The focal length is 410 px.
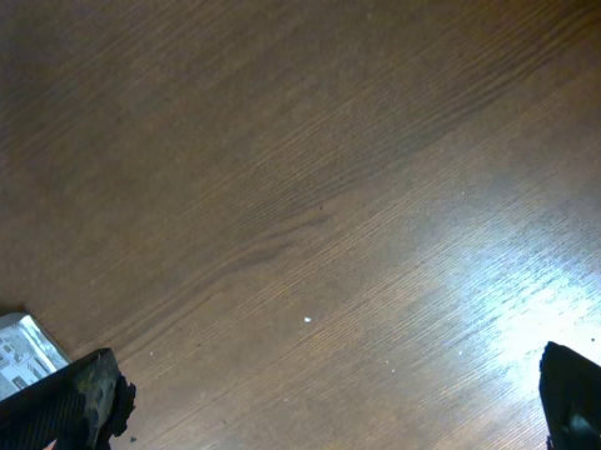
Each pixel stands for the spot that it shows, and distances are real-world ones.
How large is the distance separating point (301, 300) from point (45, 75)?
0.858 feet

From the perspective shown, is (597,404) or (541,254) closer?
(597,404)

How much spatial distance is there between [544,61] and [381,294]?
0.23 metres

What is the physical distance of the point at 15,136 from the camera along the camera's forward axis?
316mm

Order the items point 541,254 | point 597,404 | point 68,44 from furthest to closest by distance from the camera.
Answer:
point 541,254
point 68,44
point 597,404

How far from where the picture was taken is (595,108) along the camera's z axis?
316 millimetres

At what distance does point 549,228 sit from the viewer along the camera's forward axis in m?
0.33

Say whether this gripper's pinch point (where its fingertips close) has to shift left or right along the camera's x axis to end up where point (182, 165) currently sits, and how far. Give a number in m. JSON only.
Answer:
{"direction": "left", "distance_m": 0.095}

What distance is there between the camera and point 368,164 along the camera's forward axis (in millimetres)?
320

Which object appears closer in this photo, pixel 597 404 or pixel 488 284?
pixel 597 404

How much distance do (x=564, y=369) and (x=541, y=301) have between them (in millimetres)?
300

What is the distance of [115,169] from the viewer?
1.048ft

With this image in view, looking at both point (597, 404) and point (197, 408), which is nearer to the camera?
point (597, 404)

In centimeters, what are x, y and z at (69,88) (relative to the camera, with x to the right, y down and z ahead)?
(-17.5, -10.4, 31.2)

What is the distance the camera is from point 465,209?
1.068 feet

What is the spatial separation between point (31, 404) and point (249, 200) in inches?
10.23

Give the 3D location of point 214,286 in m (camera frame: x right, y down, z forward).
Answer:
(-0.069, 0.050, 0.332)

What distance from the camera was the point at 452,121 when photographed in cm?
31.7

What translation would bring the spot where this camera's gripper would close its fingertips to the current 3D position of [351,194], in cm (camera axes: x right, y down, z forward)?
(3.8, -5.9, 22.8)

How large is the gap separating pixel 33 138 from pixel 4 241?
8.6cm

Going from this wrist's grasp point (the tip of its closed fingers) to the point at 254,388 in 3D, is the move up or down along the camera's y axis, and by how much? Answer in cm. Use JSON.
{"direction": "down", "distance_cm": 10.3}

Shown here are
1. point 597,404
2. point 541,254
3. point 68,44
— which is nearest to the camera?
point 597,404

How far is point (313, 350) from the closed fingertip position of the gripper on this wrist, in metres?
0.26

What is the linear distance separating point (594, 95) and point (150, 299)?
0.39 metres

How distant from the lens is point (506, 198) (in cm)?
32.5

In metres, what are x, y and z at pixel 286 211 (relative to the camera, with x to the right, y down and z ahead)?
(-0.011, -0.010, 0.325)

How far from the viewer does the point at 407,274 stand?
332 mm
